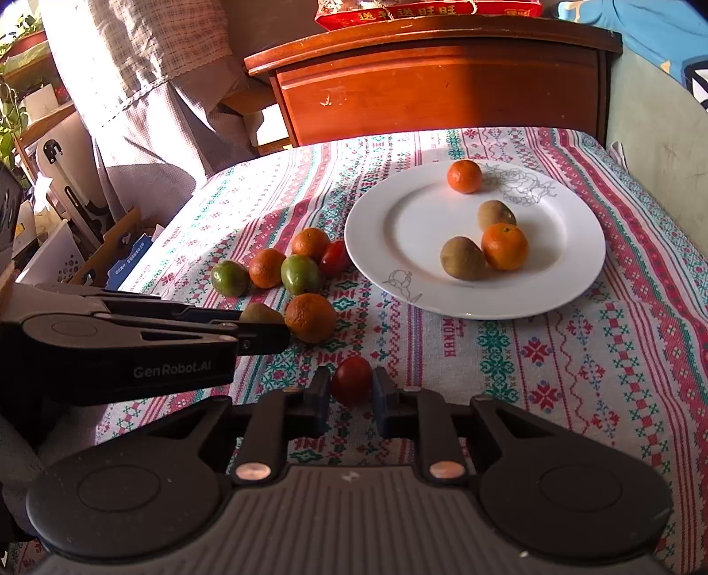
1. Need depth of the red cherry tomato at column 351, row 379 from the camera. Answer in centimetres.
About 13.7cm
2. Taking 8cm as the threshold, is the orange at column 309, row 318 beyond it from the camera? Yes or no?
Yes
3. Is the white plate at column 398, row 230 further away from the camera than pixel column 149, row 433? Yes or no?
Yes
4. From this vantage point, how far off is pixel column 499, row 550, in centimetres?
About 3.5cm
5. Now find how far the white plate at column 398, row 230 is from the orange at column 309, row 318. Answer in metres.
About 0.112m
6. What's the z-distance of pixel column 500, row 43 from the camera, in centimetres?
About 27.0cm
